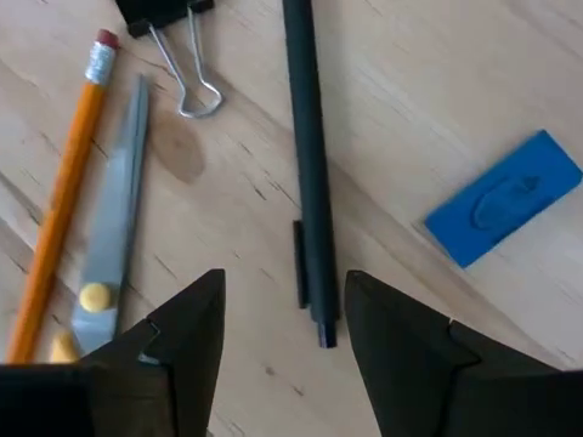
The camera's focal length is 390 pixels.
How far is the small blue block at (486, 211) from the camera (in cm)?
11.9
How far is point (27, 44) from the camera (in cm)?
14.6
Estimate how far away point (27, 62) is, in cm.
14.6
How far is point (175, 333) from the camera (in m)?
0.069
